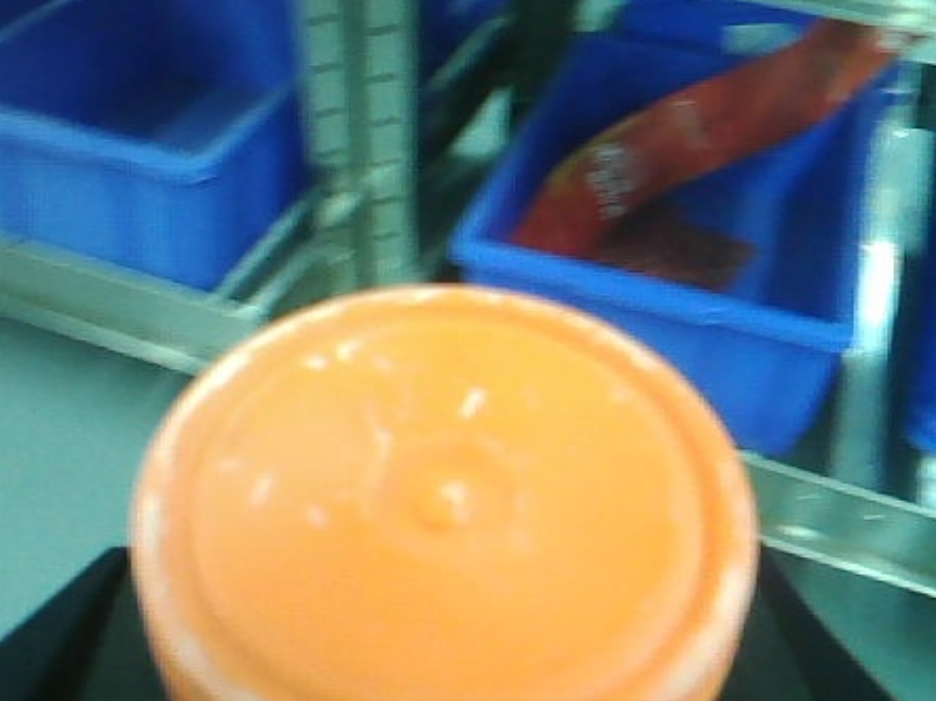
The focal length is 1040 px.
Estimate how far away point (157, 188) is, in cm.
110.5
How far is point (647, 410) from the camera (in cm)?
9.6
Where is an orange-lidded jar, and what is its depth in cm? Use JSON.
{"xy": [444, 512], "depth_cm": 8.8}
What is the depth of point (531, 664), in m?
0.08
